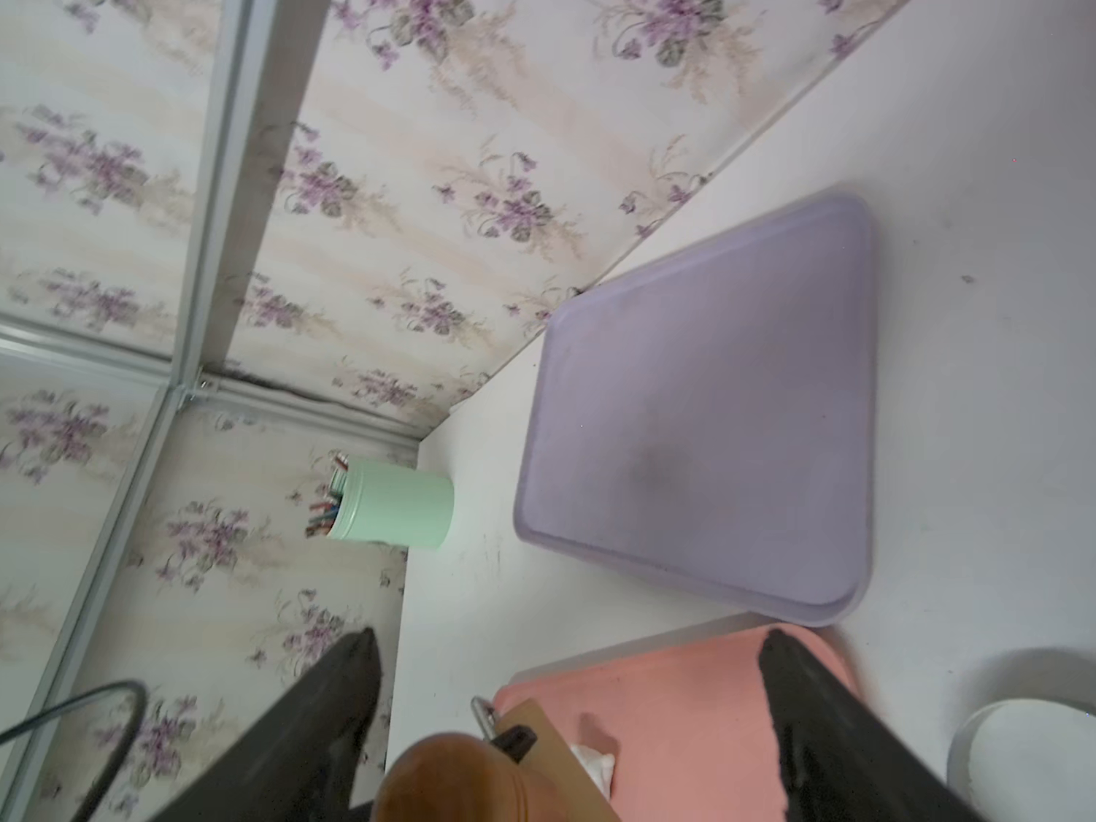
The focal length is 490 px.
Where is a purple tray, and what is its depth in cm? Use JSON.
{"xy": [701, 443], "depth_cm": 39.1}
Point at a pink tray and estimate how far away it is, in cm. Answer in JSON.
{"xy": [672, 707], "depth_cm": 34.8}
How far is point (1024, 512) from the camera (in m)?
0.231
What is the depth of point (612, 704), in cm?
39.1
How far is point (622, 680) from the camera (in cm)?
39.0
